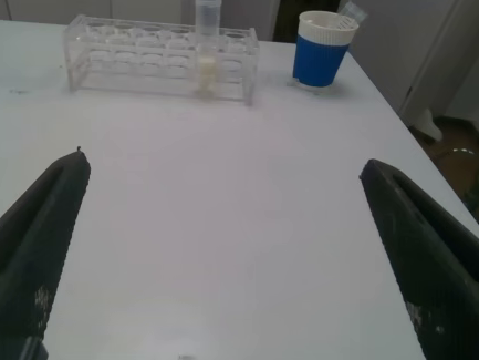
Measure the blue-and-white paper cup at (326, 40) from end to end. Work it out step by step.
Real size ~ 10.1 cm
Edge pixels: (320, 86), (330, 12)
Size in pixels = sqrt((330 - 320)**2 + (86 - 12)**2) = 75 px
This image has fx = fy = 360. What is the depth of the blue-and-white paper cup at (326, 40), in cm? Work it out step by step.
Depth = focal length * real size / size in pixels = 360 * 10.1 / 75 = 48.5 cm
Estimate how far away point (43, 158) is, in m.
0.361
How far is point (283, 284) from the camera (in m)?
0.268
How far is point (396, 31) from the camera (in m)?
1.413
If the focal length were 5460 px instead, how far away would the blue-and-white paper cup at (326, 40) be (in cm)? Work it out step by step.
Depth = focal length * real size / size in pixels = 5460 * 10.1 / 75 = 735.3 cm
